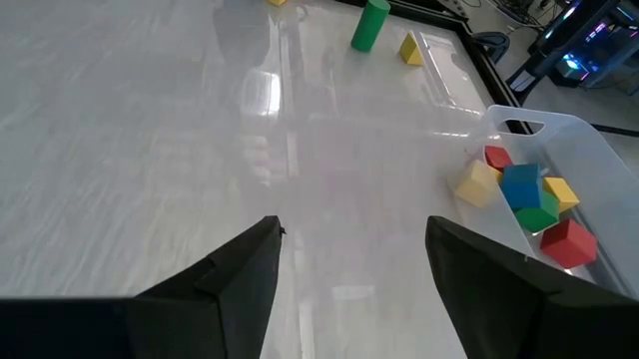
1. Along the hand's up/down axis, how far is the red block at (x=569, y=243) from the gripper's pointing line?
Down 10.5 cm
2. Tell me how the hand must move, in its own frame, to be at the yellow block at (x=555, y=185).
Right 23.7 cm, then down 6.9 cm, then forward 21.9 cm
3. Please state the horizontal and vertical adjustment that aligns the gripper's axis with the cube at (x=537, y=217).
Right 19.8 cm, then down 8.7 cm
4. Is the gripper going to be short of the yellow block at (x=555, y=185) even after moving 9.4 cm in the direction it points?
Yes
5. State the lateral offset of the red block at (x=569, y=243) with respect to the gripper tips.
Right 22.2 cm
